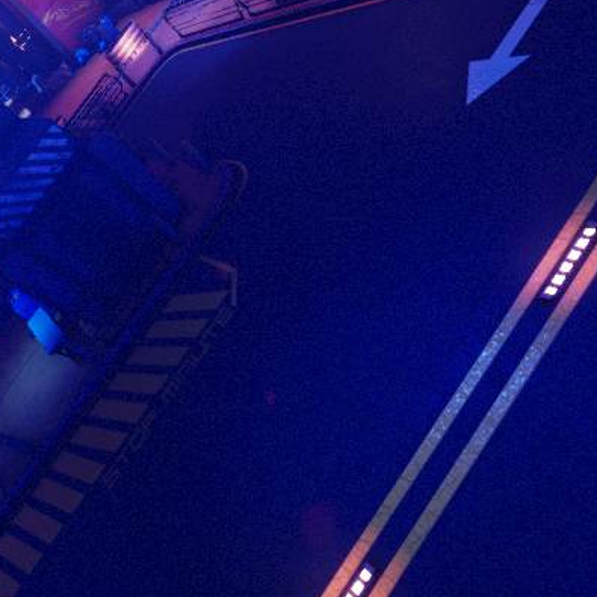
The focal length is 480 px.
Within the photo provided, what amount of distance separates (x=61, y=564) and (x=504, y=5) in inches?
541

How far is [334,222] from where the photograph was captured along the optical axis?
954 centimetres

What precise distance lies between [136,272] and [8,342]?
7237 mm

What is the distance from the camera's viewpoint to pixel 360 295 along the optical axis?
8181 mm

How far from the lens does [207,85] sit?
1727 cm

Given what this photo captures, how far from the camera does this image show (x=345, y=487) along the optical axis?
6.42m

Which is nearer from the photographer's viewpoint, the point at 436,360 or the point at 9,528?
the point at 436,360

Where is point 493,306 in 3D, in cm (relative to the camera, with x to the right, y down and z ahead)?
(257, 14, 680)

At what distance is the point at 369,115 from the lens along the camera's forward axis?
10824 millimetres

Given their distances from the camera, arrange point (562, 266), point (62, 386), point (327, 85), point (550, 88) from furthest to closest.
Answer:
1. point (327, 85)
2. point (62, 386)
3. point (550, 88)
4. point (562, 266)

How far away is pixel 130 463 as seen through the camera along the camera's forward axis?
8993 mm

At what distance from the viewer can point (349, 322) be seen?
798cm

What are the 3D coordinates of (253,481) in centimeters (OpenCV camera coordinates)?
(-72, 286, 725)

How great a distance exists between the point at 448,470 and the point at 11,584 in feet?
30.0

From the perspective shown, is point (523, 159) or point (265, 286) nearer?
point (523, 159)

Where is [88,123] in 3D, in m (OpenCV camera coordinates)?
(-9.35, -7.66, 21.31)

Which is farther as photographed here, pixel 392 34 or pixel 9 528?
pixel 392 34

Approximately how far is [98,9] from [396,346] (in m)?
34.7

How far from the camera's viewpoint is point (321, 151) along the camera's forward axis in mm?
11111

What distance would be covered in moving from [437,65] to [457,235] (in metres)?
4.49

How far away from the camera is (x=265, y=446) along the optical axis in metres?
7.50

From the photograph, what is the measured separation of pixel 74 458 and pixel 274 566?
599 centimetres

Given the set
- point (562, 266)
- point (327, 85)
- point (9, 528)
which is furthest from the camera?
point (327, 85)
